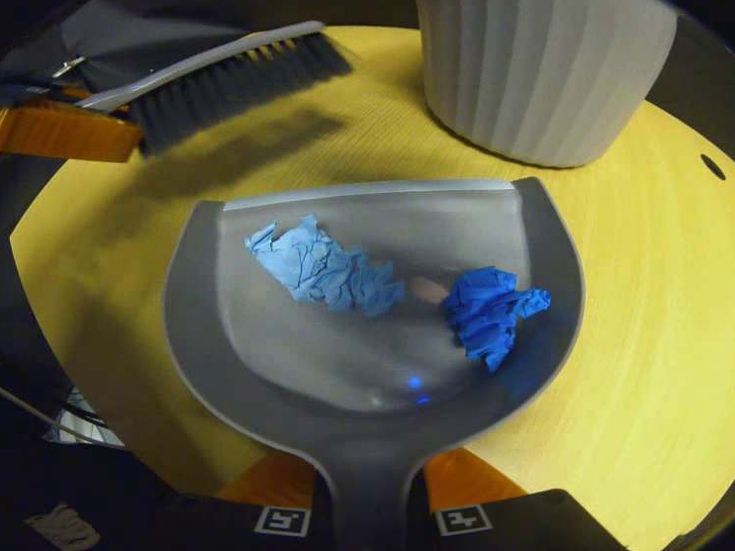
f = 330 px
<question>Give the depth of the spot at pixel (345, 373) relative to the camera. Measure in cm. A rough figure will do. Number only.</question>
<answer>15</answer>
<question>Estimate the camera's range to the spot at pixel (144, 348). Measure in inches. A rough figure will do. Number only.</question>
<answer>7</answer>
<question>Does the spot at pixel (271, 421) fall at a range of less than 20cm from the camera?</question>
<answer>Yep.</answer>
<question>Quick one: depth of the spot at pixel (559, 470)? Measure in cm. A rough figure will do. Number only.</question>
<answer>12</answer>
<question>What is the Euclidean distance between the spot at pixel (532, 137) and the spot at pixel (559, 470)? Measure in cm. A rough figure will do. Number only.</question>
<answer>24</answer>
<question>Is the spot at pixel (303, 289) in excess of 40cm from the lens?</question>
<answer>Nope.</answer>
